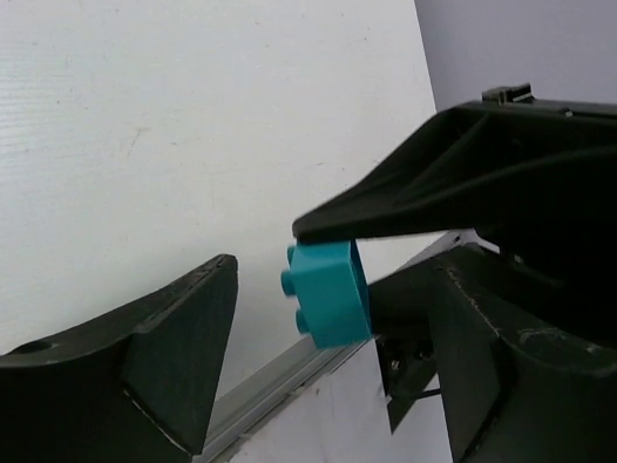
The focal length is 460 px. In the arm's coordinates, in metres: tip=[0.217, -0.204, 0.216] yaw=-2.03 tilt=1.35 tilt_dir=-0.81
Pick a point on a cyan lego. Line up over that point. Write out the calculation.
Cyan lego: pixel (329, 291)
Where the gripper would land: (38, 294)
Gap right in the image ≈ -0.007 m (measured parallel to the ground, though from here the point appears right of the landing spot)
Gap up in the image ≈ -0.009 m
Image right, in the arm's axes = (cos(yaw), sin(yaw)) = (cos(-2.03), sin(-2.03)) = (-0.443, -0.896)
Image up, in the arm's axes = (-sin(yaw), cos(yaw)) = (0.896, -0.443)
Move = gap right * image right + gap up * image up = -0.007 * (-0.443, -0.896) + (-0.009) * (0.896, -0.443) = (-0.005, 0.010) m
Target = tip + move = (0.217, -0.204) + (-0.005, 0.010) = (0.212, -0.194) m
Length of the move = sqrt((-0.005)^2 + 0.010^2) = 0.011 m
Lined up already (within 0.02 m)? 0.011 < 0.02, so yes
